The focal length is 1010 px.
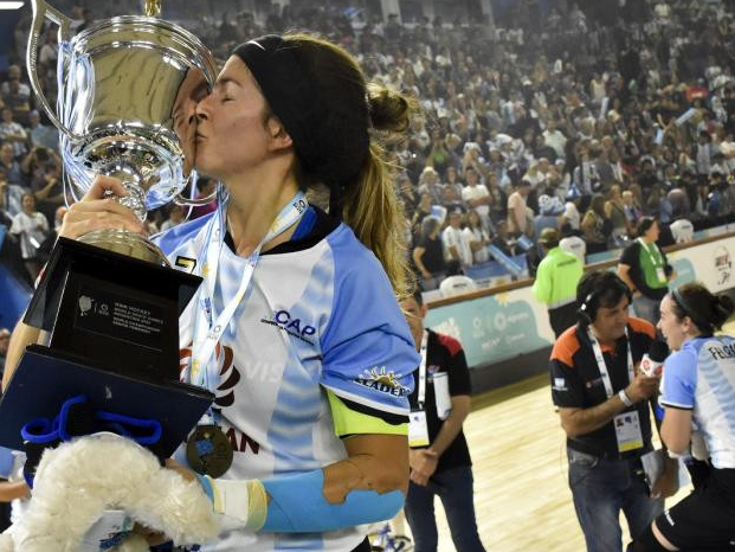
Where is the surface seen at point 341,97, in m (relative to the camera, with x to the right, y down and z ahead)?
(-0.04, -0.27, 1.53)

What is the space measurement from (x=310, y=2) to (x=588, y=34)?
7328 millimetres

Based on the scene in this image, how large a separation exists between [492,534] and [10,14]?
554 inches

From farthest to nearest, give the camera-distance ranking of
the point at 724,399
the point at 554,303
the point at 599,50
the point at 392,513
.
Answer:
1. the point at 599,50
2. the point at 554,303
3. the point at 724,399
4. the point at 392,513

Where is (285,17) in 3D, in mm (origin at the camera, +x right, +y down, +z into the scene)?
(-1671, -5280, 20563)

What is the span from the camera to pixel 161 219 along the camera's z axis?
11.3 metres

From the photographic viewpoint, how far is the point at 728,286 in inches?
598

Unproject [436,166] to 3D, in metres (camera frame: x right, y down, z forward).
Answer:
(1.11, -1.80, 16.83)

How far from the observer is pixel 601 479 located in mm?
4530

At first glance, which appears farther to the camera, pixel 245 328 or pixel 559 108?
pixel 559 108

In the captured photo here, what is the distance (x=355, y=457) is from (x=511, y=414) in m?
8.81

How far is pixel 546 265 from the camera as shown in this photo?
30.8 feet

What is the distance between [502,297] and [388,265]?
33.5 feet

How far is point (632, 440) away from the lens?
14.9 feet

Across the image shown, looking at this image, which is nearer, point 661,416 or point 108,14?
point 661,416

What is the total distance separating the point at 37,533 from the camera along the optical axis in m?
1.09

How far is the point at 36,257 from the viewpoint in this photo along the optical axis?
34.6 feet

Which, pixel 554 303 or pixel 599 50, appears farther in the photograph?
pixel 599 50

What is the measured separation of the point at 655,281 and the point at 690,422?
577 centimetres

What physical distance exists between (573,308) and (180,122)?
26.8ft

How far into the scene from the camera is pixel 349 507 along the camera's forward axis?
4.29ft

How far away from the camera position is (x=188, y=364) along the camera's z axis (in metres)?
1.44

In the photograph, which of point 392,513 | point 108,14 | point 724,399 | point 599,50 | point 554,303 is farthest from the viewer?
point 599,50
